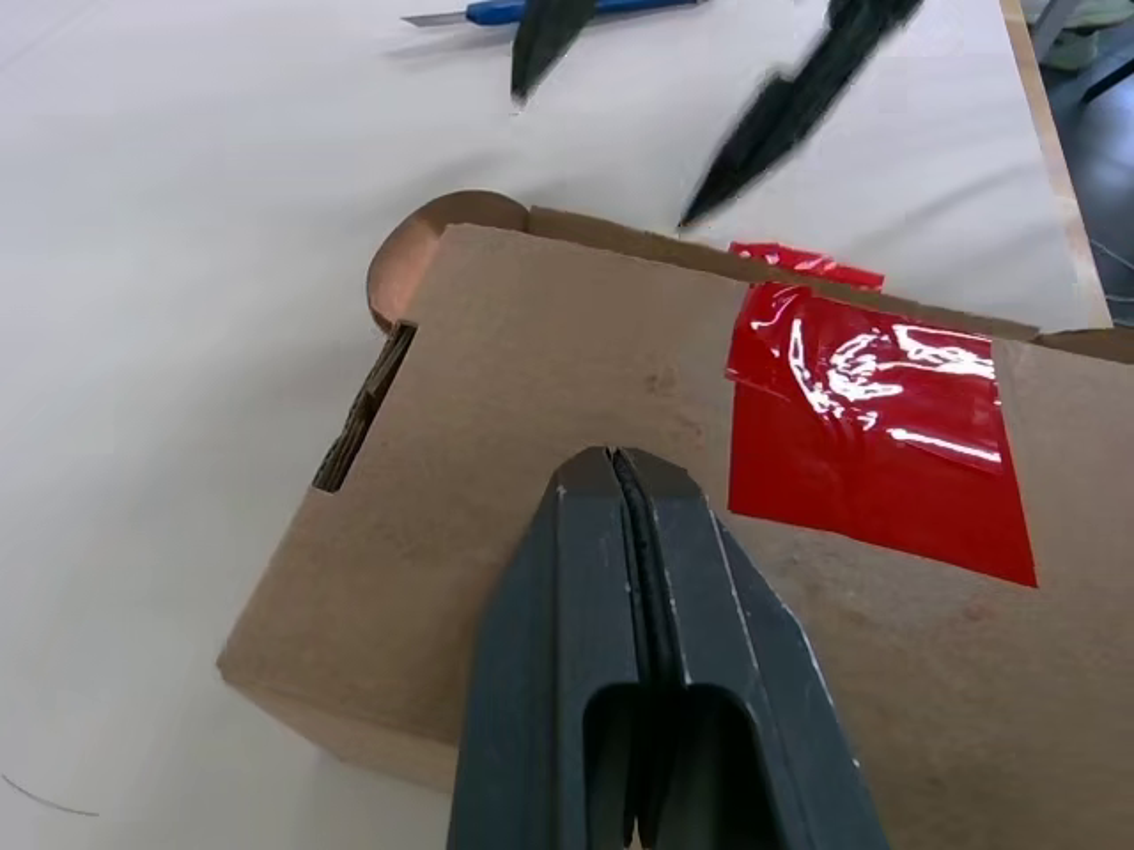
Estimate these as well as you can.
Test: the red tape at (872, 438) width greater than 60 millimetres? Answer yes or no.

no

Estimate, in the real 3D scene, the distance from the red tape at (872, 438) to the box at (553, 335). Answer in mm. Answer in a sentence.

Measured in 3D, the distance from the red tape at (872, 438) to the box at (553, 335) is 54 millimetres.

